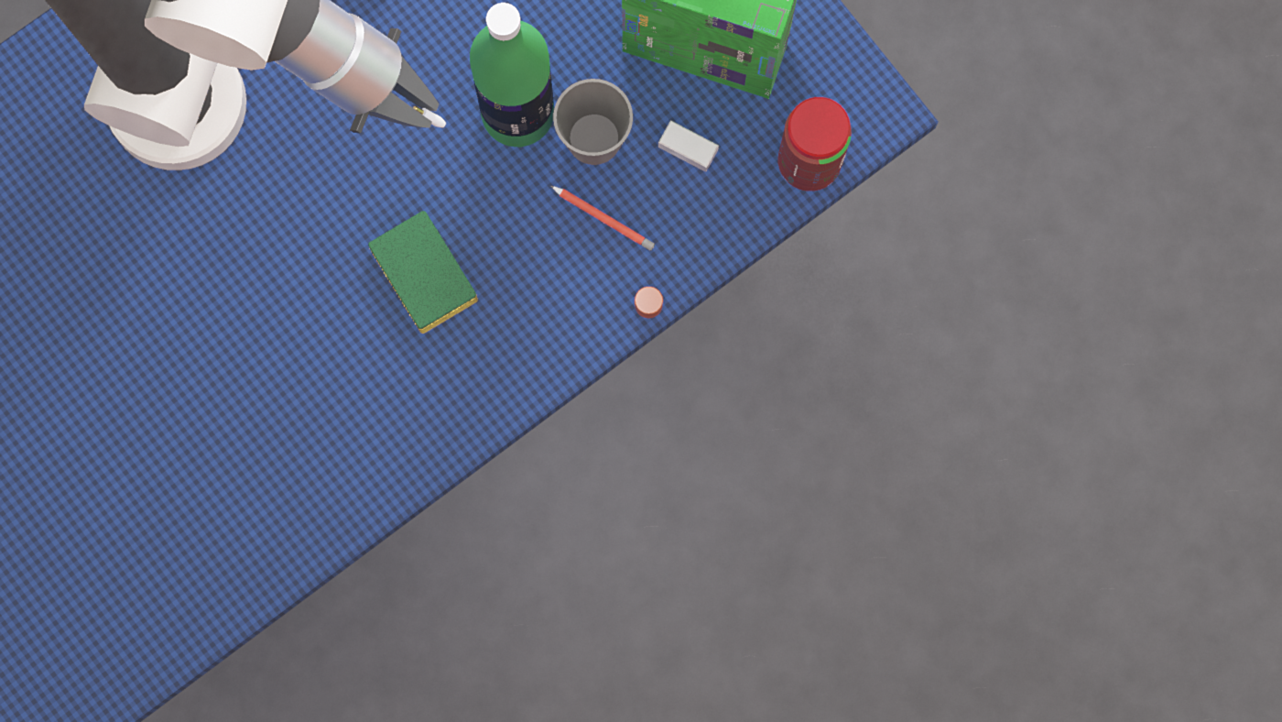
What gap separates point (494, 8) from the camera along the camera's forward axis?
2.211 meters

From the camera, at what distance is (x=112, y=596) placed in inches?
95.06

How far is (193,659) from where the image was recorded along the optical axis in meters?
2.404

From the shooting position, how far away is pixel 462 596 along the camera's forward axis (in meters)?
3.252

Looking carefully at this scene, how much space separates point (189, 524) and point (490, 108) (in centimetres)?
51.4

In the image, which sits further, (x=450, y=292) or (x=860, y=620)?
(x=860, y=620)

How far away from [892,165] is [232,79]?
3.845 feet

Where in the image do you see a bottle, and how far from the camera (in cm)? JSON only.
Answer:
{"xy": [512, 79], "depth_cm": 229.7}

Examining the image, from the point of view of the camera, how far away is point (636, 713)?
3225 mm

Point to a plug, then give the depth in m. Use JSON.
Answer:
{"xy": [431, 116], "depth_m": 2.236}

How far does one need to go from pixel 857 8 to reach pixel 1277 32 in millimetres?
590

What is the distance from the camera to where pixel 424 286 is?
244.2 cm

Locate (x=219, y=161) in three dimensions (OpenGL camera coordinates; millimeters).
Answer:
(-434, 205, -2495)

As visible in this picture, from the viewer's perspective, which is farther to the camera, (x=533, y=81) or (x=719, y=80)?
(x=719, y=80)

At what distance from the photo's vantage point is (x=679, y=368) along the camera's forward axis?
10.855 feet

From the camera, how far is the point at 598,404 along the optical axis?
329.9 centimetres

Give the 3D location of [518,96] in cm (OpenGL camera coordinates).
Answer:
(-11.7, 25.3, -232.4)

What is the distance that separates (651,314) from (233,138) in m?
0.468

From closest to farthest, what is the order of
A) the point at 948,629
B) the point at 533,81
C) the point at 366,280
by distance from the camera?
1. the point at 533,81
2. the point at 366,280
3. the point at 948,629
